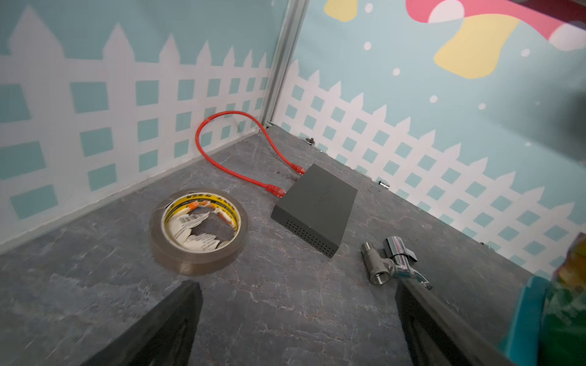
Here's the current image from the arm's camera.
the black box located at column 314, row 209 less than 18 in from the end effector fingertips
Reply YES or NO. YES.
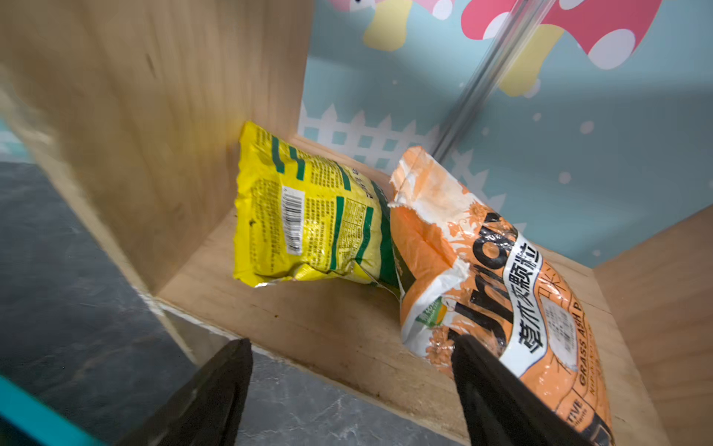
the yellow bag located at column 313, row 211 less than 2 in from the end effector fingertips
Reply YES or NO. NO.
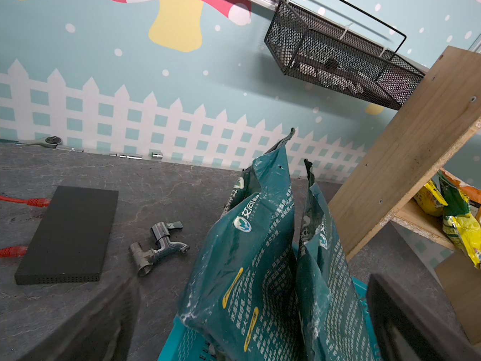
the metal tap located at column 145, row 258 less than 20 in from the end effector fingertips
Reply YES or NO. YES.
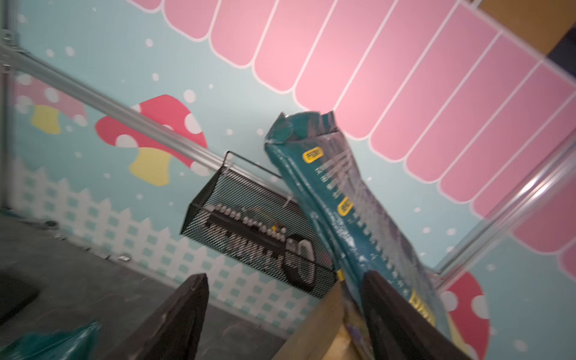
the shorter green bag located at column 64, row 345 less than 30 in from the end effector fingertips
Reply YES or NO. YES.
